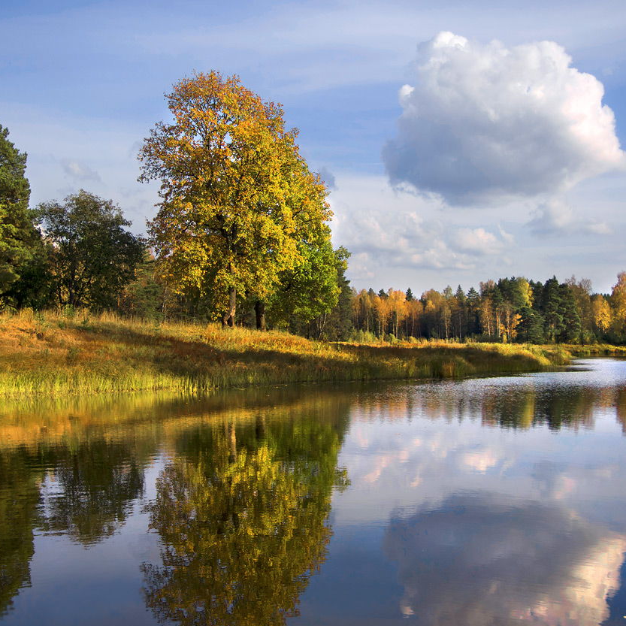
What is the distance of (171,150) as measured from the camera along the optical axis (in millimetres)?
34384

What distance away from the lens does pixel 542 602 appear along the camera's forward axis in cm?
447

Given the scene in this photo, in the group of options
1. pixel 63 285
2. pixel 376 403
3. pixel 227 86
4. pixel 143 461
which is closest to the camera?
pixel 143 461

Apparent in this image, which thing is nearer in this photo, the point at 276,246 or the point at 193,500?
the point at 193,500

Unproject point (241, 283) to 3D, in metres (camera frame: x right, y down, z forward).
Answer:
(-4.46, -1.82, 35.11)

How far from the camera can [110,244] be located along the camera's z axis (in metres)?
45.4

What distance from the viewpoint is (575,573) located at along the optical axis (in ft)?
16.5

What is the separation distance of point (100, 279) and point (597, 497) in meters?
43.7

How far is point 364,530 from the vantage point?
6.08m

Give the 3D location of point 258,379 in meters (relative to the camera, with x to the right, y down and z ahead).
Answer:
(-2.64, 3.26, 27.28)

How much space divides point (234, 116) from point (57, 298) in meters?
22.1

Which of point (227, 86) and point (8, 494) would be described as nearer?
point (8, 494)

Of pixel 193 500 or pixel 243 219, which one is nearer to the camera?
pixel 193 500

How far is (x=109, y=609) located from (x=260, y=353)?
1034 inches

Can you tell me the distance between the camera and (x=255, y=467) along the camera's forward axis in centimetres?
911

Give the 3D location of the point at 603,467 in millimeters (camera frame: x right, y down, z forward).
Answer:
(4822, 2573, 9449)

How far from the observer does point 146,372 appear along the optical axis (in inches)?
940

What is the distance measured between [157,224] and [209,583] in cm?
3203

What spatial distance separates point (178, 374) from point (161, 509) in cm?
1864

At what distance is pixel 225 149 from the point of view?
113ft

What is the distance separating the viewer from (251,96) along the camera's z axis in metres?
35.7

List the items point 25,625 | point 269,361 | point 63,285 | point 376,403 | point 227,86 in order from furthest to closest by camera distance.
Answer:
point 63,285, point 227,86, point 269,361, point 376,403, point 25,625

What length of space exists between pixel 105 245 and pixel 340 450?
39.2 m
